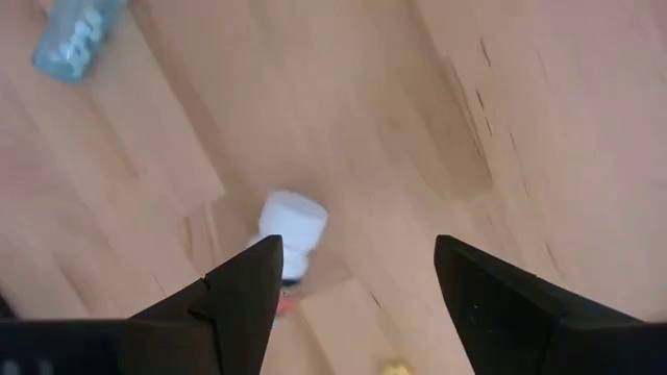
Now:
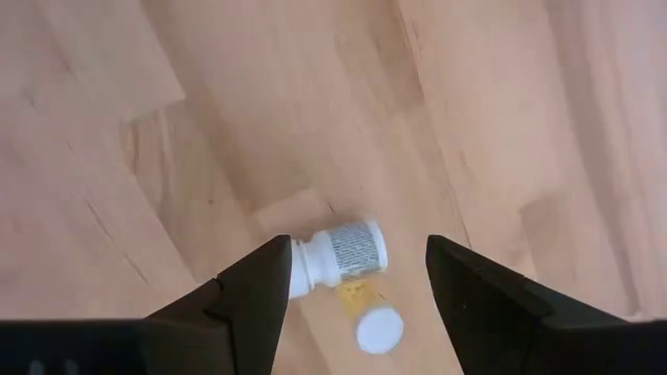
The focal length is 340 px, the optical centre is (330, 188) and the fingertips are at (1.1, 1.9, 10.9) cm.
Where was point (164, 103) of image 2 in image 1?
[209, 199]
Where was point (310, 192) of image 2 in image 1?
[351, 282]
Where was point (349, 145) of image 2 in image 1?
[395, 236]
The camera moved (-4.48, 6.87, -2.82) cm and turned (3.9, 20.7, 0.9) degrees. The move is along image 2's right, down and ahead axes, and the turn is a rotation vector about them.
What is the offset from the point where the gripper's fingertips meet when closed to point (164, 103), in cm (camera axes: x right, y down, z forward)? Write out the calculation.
Same point in image 1: (209, 199)
Lens distortion: small
Corrected for the turn = (209, 199) rotated by (-3.9, -20.7, -0.9) degrees = (41, 231)
Parallax in y = 231 − 103 = 128 px
Pixels from centre = 231 − 188 = 43 px
Depth = (focal length × move down − pixels from centre × move ahead) / parallax = (340 × 6.87 − 43 × (-2.82)) / 128 = (2335.8 − (-121.26)) / 128 = 2457.06 / 128 = 19.2 cm
Right of the camera = (x − centre x) × depth / focal length = (164 − 330) × 19.2 / 340 = -9.4 cm
Down from the camera = (y − centre y) × depth / focal length = (103 − 188) × 19.2 / 340 = -4.8 cm
Offset = (right, down, depth) − fingertips = (-9.4, -4.8, 19.2) − (1.1, 1.9, 10.9) = (-10.5, -6.7, 8.3) cm
If I closed now, would that point be between the fingertips? no
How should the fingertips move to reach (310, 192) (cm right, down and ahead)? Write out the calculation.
Same point in image 1: (351, 282)
Lens distortion: small
Corrected for the turn = (351, 282) rotated by (-3.9, -20.7, -0.9) degrees = (226, 313)
Parallax in y = 313 − 192 = 121 px
Pixels from centre = 313 − 188 = 125 px
Depth = (focal length × move down − pixels from centre × move ahead) / parallax = (340 × 6.87 − 125 × (-2.82)) / 121 = (2335.8 − (-352.5)) / 121 = 2688.3 / 121 = 22.2 cm
Right of the camera = (x − centre x) × depth / focal length = (310 − 330) × 22.2 / 340 = -1.3 cm
Down from the camera = (y − centre y) × depth / focal length = (192 − 188) × 22.2 / 340 = 0.3 cm
Offset = (right, down, depth) − fingertips = (-1.3, 0.3, 22.2) − (1.1, 1.9, 10.9) = (-2.4, -1.6, 11.3) cm
If I closed now, would that point be between the fingertips? no
